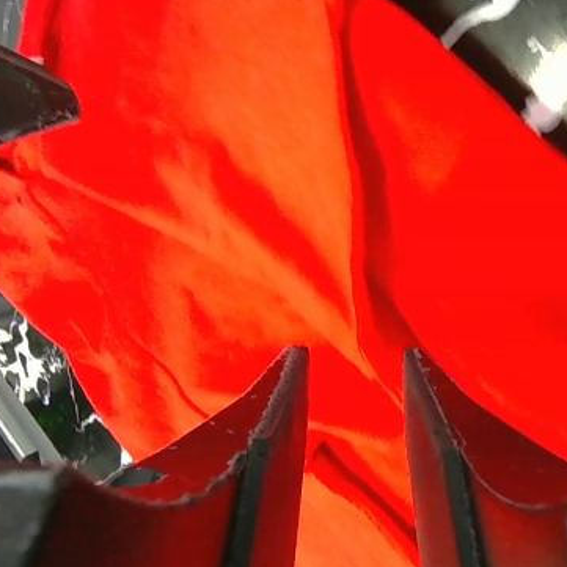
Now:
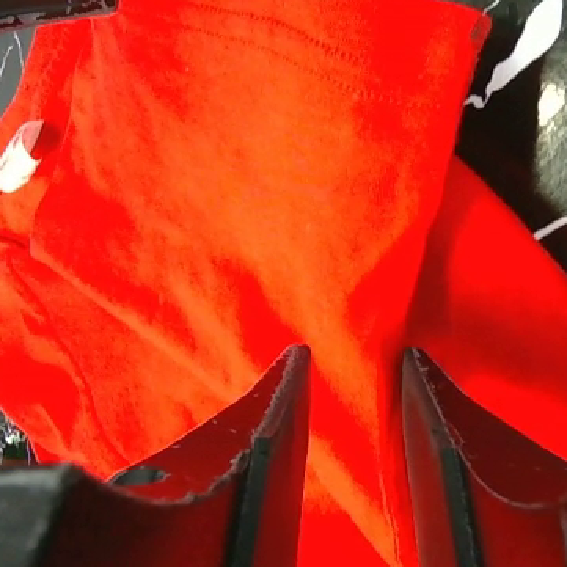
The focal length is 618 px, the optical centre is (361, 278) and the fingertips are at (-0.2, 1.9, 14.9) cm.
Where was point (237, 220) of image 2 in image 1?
[201, 93]
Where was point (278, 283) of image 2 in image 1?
[239, 140]
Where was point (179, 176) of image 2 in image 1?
[151, 67]
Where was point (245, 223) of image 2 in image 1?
[207, 94]
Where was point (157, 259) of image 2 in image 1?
[145, 151]
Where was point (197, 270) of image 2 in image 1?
[175, 150]
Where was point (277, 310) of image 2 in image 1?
[240, 166]
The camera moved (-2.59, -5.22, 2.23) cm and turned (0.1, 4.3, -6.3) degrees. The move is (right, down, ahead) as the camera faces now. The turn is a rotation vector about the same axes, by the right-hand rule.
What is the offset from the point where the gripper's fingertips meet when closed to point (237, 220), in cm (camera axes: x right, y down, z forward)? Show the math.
Same point in image 1: (201, 93)
Lens distortion: small
Without the rotation = (201, 93) rotated by (-0.1, -4.3, 6.3) degrees = (173, 71)
Disparity in y = 71 - 220 = -149 px
Pixels from centre = 71 - 278 = -207 px
Depth = (focal length * move down - pixels from centre * move ahead) / disparity = (618 * (-5.22) - (-207) * 2.23) / (-149) = (-3225.96 - (-461.61)) / (-149) = -2764.35 / (-149) = 18.6 cm
Right of the camera = (x - centre x) * depth / focal length = (237 - 361) * 18.6 / 618 = -3.7 cm
Down from the camera = (y - centre y) * depth / focal length = (220 - 278) * 18.6 / 618 = -1.7 cm
From the fingertips = (right, down, depth) - fingertips = (-3.7, -1.7, 18.6) - (-0.2, 1.9, 14.9) = (-3.5, -3.6, 3.7) cm
Is that point where the fingertips would close? no
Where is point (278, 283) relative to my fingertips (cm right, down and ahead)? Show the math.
Same point in image 1: (239, 140)
Lens distortion: small
Without the rotation = (239, 140) rotated by (-0.1, -4.3, 6.3) degrees = (206, 123)
Disparity in y = 123 - 283 = -160 px
Pixels from centre = 123 - 278 = -155 px
Depth = (focal length * move down - pixels from centre * move ahead) / disparity = (618 * (-5.22) - (-155) * 2.23) / (-160) = (-3225.96 - (-345.65)) / (-160) = -2880.31 / (-160) = 18.0 cm
Right of the camera = (x - centre x) * depth / focal length = (278 - 361) * 18.0 / 618 = -2.4 cm
Down from the camera = (y - centre y) * depth / focal length = (283 - 278) * 18.0 / 618 = 0.1 cm
From the fingertips = (right, down, depth) - fingertips = (-2.4, 0.1, 18.0) - (-0.2, 1.9, 14.9) = (-2.2, -1.8, 3.1) cm
Is that point where the fingertips would close? no
